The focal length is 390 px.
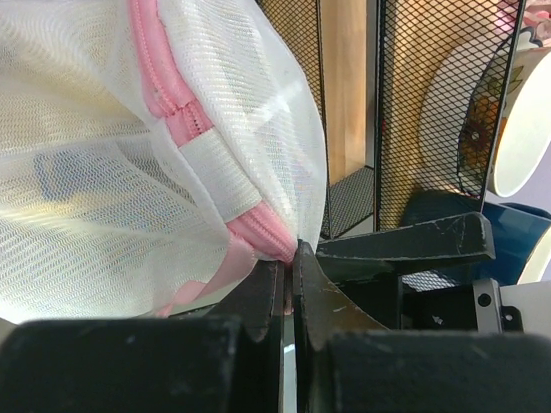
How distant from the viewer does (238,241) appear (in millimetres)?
123

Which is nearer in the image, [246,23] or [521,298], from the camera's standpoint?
[246,23]

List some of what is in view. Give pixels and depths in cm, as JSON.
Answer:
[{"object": "laundry bag", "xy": [91, 160], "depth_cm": 13.7}]

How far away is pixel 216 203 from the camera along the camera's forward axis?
121mm

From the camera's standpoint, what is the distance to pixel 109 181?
137mm

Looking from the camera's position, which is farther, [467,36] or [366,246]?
[467,36]

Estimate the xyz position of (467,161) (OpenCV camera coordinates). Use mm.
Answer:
(146, -34, 290)

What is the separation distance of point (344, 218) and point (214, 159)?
0.358 meters

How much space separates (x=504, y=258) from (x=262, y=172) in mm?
254

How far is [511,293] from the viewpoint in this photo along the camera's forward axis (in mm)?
176

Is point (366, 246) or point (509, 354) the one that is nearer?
point (509, 354)

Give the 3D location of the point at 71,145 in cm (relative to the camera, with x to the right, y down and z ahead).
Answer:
(-7.1, -2.1, 13.7)

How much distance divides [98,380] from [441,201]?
0.349 m

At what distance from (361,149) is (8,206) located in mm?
472

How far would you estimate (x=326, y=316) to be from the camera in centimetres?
7.9

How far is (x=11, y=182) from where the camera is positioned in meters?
0.130

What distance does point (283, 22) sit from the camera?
344 mm

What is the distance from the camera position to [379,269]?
0.623ft
